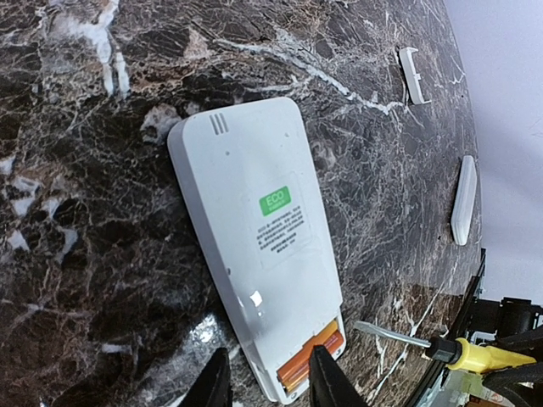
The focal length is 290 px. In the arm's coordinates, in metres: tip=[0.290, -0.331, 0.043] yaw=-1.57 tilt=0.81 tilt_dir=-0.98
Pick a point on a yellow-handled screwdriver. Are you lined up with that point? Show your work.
Yellow-handled screwdriver: at (462, 355)
Where the gripper would land if lowered straight down: (245, 344)
Gap right in the image ≈ 0.098 m
Gap up in the image ≈ -0.031 m
Image right, in the arm's axes = (cos(yaw), sin(yaw)) = (cos(-1.57), sin(-1.57)) = (0.001, -1.000)
Image up, in the arm's axes = (-sin(yaw), cos(yaw)) = (1.000, 0.001)
Move = gap right × image right + gap up × image up = 0.098 × (0.001, -1.000) + (-0.031) × (1.000, 0.001) = (-0.031, -0.098) m
Target = tip + move = (0.290, -0.331) + (-0.031, -0.098) = (0.259, -0.429) m
Length of the move = √((-0.031)² + (-0.098)²) = 0.103 m
Lined up (within 0.02 m)? 0.103 ≥ 0.02, so no
